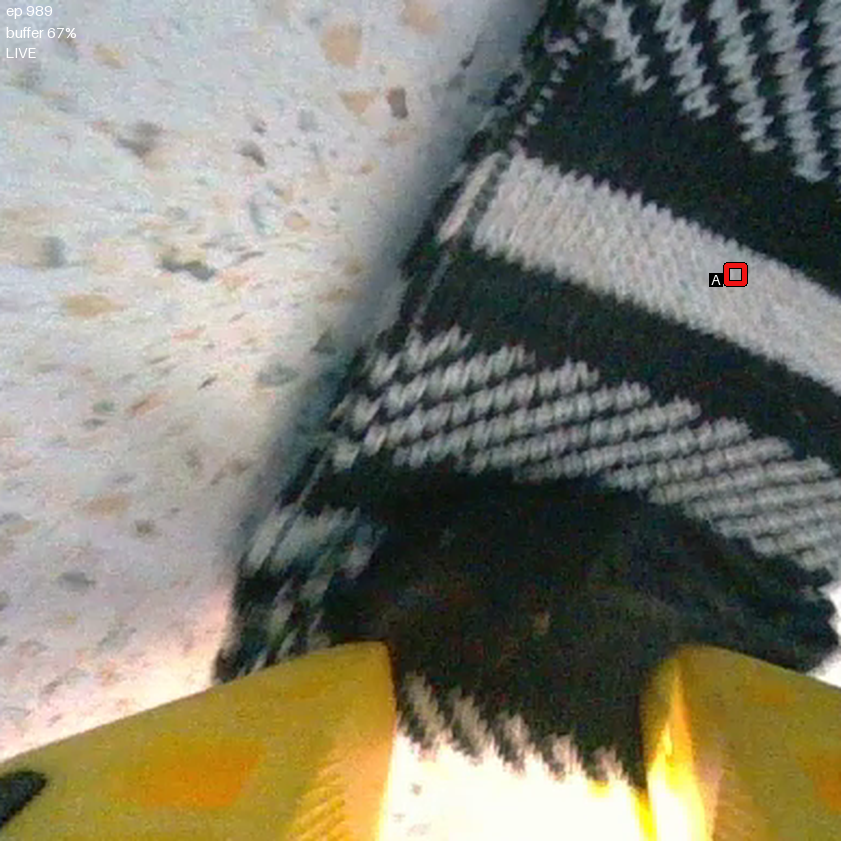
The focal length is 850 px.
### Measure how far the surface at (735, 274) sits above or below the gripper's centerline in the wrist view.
1.6 in up

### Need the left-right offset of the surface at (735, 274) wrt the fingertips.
0.9 in right

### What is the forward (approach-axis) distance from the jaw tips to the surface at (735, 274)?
0.9 in

